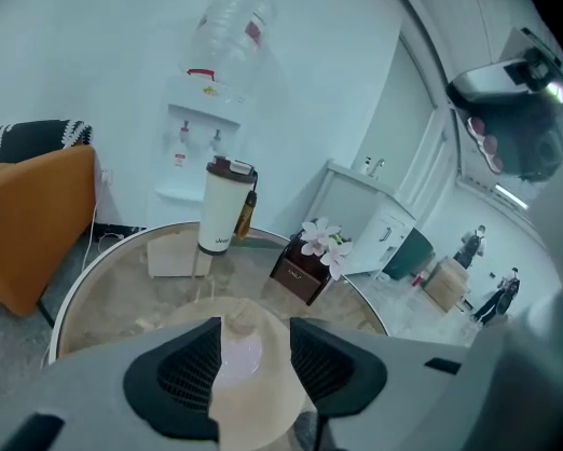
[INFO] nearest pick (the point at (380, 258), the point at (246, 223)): the point at (246, 223)
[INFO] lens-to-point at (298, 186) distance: 45.3 inches
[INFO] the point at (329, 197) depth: 46.4 inches
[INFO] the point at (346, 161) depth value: 49.2 inches
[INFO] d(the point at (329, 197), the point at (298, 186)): 9.6 inches
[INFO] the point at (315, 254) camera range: 11.5 inches
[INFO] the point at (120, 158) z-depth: 21.4 inches
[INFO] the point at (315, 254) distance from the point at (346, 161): 47.3 inches
